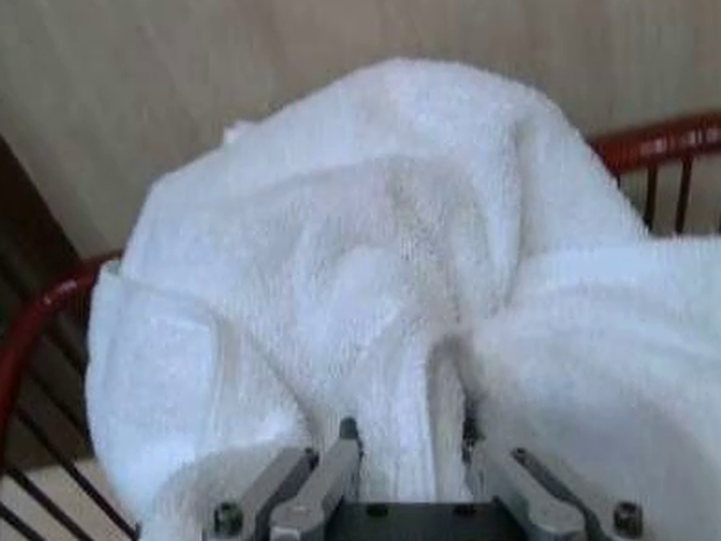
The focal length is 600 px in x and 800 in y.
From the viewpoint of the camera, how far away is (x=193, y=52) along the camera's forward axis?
29.3cm

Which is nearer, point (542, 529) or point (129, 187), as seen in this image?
point (542, 529)

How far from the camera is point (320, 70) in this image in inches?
11.74

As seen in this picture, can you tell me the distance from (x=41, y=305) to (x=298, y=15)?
17.8cm

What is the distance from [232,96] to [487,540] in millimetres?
229

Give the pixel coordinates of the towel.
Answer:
(391,233)

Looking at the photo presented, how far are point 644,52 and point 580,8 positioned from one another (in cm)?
4.2

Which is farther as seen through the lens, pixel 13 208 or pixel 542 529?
pixel 13 208

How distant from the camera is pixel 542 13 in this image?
0.921 feet

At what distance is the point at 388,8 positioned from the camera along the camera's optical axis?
27.9cm

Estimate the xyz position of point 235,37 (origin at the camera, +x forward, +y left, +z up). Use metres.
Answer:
(0.288, 0.060, 0.085)

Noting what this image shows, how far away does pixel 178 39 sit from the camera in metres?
0.288

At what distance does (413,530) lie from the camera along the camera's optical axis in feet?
0.444

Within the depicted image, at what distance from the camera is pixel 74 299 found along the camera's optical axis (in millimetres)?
321

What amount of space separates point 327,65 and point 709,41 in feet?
0.633

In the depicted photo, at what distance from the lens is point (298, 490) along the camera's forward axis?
14.7cm

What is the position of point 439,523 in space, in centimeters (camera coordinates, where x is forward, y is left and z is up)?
(13.7, -1.8, -4.4)
